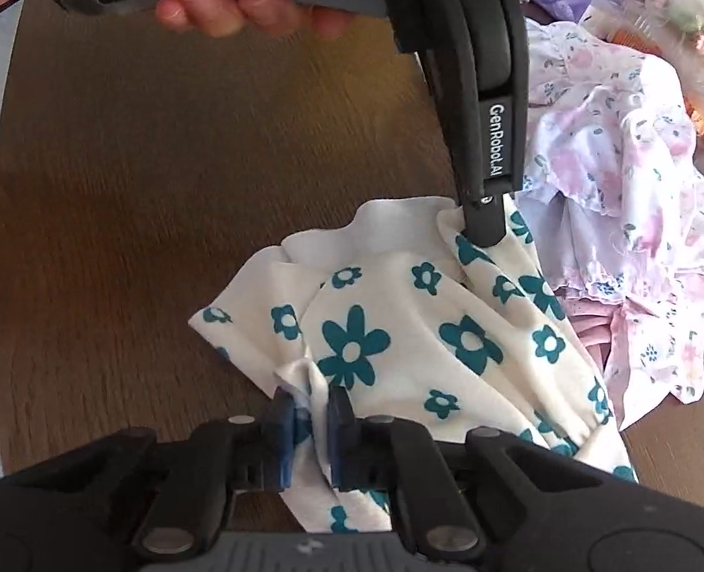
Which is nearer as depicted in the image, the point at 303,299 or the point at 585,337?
the point at 303,299

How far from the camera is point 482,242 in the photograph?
0.204 meters

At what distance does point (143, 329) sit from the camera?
0.178 metres

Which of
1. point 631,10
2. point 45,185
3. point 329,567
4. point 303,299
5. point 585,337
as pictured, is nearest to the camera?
point 329,567

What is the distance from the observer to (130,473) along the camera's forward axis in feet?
0.230

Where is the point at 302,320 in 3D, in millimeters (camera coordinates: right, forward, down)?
(-17, 169, 12)

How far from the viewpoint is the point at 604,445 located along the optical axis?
158 millimetres

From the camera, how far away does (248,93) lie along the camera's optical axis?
0.894ft

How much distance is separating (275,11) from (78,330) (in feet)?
0.455

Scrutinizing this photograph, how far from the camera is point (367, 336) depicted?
0.542ft

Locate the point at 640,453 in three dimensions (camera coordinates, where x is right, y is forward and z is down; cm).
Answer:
(15.5, 21.5, 8.8)

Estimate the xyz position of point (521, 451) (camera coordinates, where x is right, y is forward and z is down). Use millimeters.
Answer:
(32, 83, 31)

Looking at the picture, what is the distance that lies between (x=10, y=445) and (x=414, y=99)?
30.7 cm

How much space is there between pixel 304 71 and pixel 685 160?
259 millimetres

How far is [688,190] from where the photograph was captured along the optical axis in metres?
0.253

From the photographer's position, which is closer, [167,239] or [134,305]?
[134,305]

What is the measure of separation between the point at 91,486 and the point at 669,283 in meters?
0.263

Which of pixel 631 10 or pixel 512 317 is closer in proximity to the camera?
pixel 512 317

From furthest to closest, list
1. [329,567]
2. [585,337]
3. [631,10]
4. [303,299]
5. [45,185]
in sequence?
[631,10]
[585,337]
[45,185]
[303,299]
[329,567]

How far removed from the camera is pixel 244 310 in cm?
18.0

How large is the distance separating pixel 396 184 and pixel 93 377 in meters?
0.182

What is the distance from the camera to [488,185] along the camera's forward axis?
0.161 meters

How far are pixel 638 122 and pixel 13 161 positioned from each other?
337 millimetres
